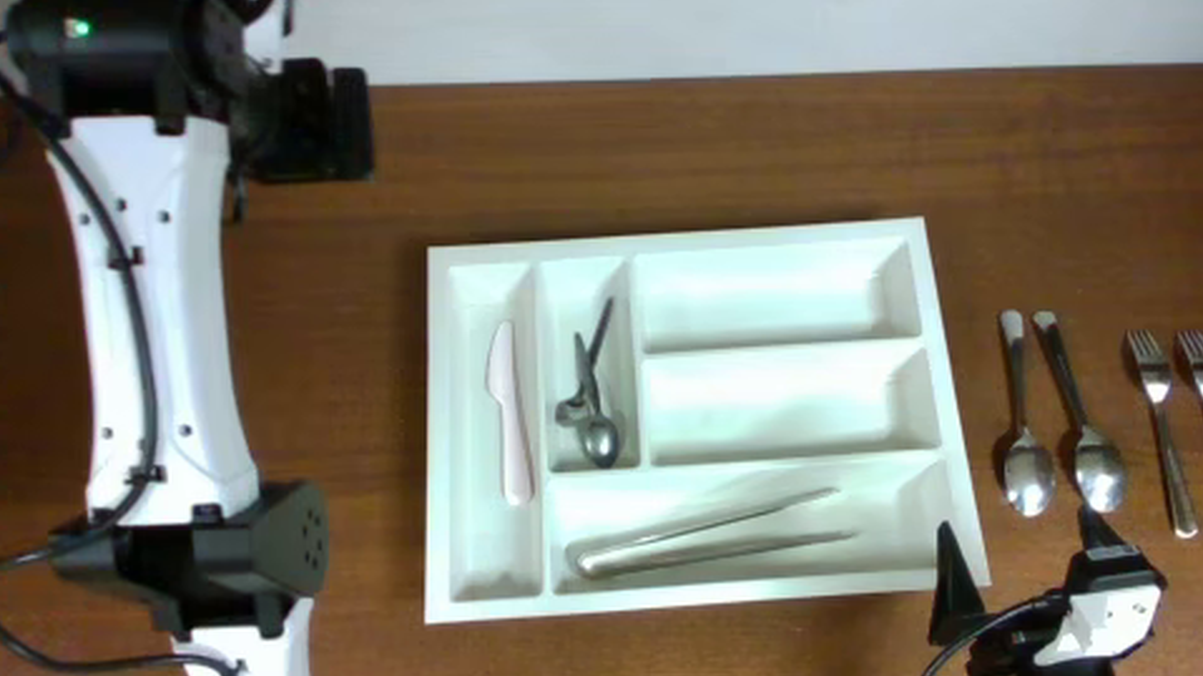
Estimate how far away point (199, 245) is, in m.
0.51
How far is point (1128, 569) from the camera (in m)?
0.72
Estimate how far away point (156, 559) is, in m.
0.57
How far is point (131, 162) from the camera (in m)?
0.49
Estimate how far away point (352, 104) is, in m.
0.68
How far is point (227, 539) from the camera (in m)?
0.51
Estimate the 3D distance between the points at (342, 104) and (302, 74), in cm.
3.0
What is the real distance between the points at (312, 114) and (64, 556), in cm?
29.0
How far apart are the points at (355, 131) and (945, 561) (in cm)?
46.4
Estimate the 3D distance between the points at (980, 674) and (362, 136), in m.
0.51
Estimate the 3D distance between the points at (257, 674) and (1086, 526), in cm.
53.1
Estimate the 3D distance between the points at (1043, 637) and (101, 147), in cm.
57.3
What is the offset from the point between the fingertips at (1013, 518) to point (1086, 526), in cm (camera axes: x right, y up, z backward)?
4.9, -0.5, 0.1
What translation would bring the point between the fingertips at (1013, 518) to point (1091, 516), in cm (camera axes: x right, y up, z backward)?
4.9, 0.3, 1.0
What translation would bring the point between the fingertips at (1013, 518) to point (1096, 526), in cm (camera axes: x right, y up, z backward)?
5.0, -0.4, 1.5
